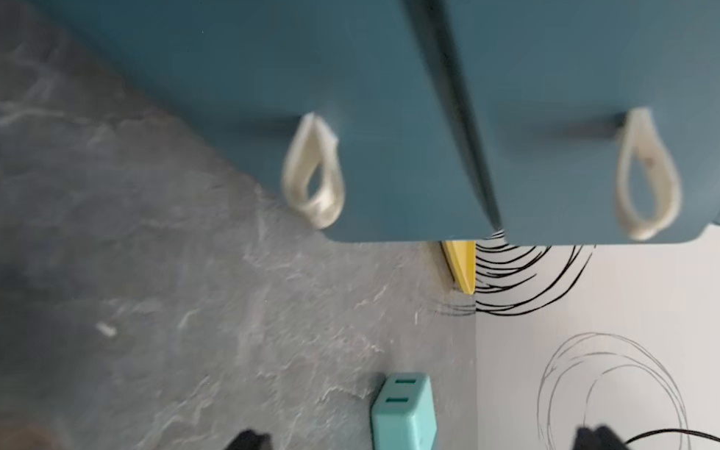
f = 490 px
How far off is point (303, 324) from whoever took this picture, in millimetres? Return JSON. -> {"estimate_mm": 200}
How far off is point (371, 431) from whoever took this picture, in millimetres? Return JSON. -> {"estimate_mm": 270}
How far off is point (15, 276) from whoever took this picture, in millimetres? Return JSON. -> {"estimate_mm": 97}
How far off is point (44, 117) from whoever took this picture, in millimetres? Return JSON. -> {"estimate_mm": 100}
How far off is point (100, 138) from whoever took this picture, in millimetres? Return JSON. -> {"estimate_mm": 112}
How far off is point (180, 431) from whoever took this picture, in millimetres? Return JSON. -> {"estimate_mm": 137}
